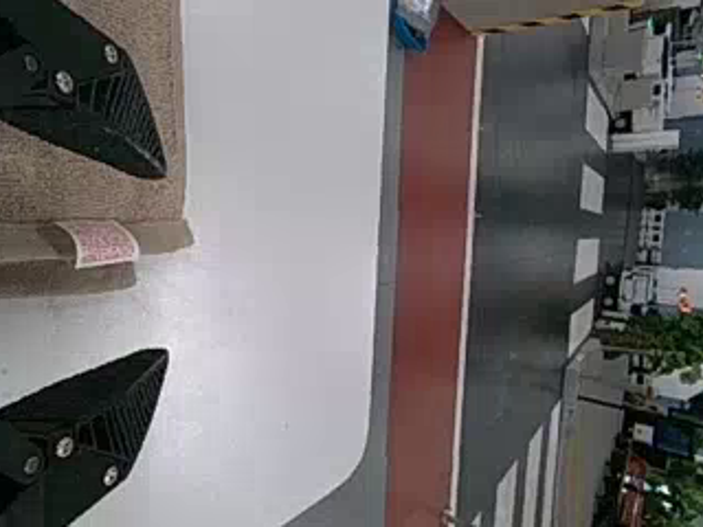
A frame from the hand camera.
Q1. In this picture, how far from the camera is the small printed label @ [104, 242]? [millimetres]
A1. About 194 millimeters from the camera.

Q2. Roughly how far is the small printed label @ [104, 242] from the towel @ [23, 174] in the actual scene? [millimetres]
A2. The distance is about 38 millimeters.

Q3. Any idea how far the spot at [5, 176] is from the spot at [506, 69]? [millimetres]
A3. I'd say 3466 millimeters.

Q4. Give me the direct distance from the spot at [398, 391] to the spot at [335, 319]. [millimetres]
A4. About 1973 millimeters, straight-line.

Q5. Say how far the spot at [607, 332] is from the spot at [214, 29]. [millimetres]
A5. approx 8476 millimeters

